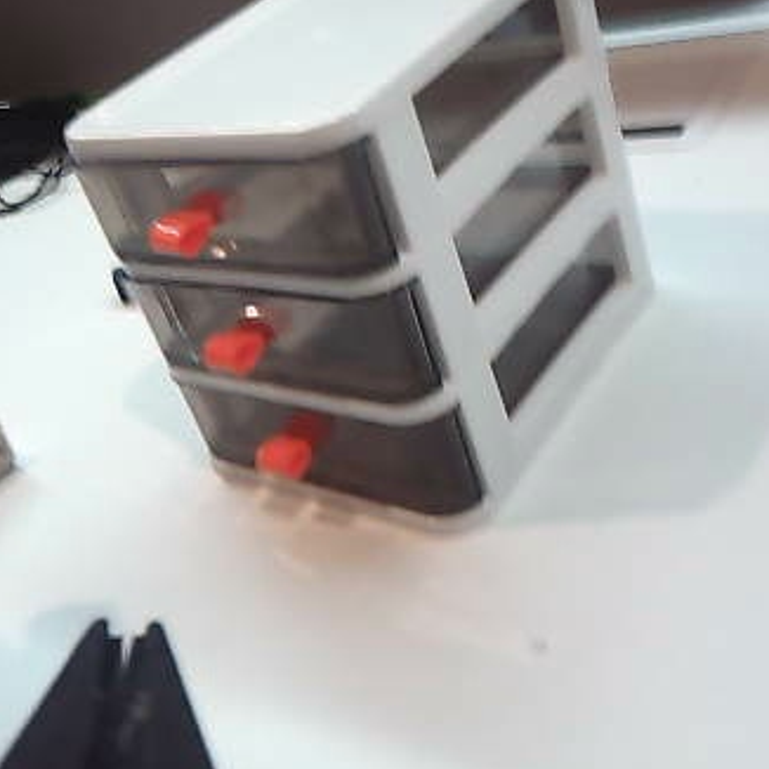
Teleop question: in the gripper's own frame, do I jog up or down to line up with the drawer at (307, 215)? Move down.
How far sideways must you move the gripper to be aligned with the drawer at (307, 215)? Close to 2.7 cm to the right.
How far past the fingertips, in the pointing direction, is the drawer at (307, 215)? That'd be 21.5 cm.
